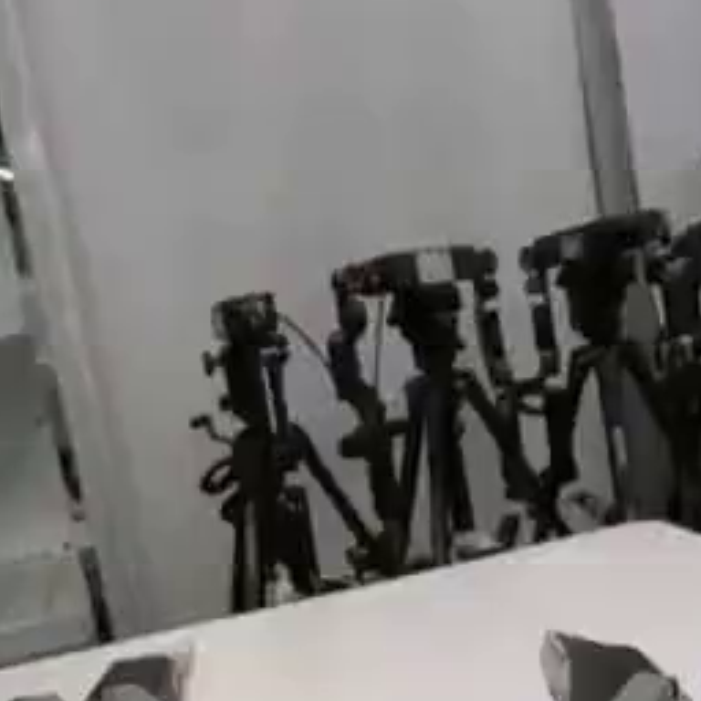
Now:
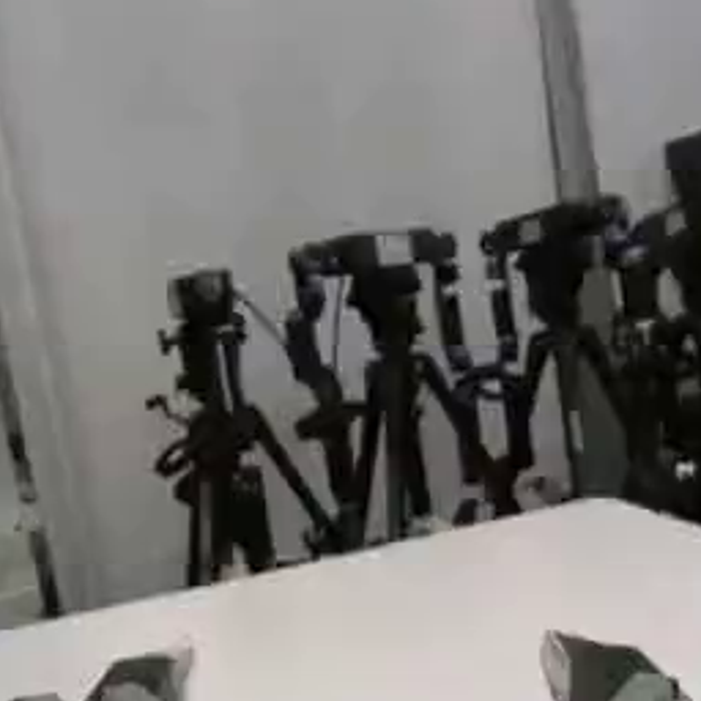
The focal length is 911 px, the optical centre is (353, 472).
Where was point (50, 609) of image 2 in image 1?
[102, 632]
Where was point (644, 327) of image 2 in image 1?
[687, 341]
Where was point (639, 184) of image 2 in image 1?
[681, 193]
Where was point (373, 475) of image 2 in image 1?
[416, 492]
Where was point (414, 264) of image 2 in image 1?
[455, 281]
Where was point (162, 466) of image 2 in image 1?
[207, 486]
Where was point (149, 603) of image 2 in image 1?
[195, 625]
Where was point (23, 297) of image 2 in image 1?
[68, 317]
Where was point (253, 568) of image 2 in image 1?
[297, 587]
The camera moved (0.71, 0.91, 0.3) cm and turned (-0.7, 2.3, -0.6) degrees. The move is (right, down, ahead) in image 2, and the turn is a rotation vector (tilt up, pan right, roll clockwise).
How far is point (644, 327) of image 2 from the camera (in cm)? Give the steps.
In image 1: (687, 341)
Lens distortion: small
Corrected for the turn = (687, 341) rotated by (0.7, -2.3, 0.6) degrees = (648, 335)
Disparity in y = 335 - 327 = 8 px, too small to triangulate
Estimated depth ~ 133.3 cm
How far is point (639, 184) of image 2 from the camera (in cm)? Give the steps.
In image 1: (681, 193)
Lens distortion: small
Corrected for the turn = (681, 193) rotated by (0.7, -2.3, 0.6) degrees = (644, 188)
Disparity in x = 644 - 639 = 5 px, too small to triangulate
Estimated depth ~ 190.2 cm
